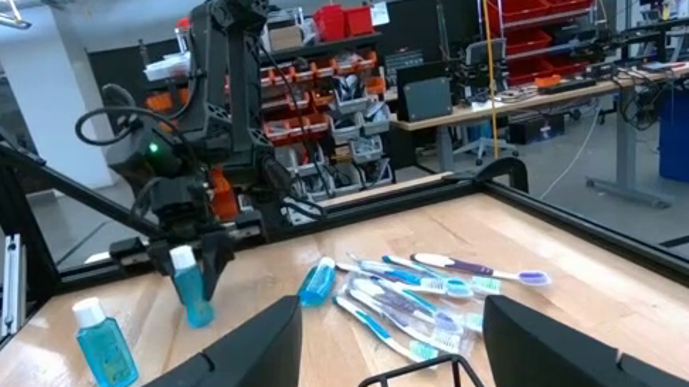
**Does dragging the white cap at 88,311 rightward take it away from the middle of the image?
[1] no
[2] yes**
[1] no

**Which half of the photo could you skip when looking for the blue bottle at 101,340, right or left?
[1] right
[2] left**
[1] right

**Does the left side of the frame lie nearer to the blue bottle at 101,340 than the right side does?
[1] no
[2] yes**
[2] yes

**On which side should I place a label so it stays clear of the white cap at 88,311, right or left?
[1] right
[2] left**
[1] right

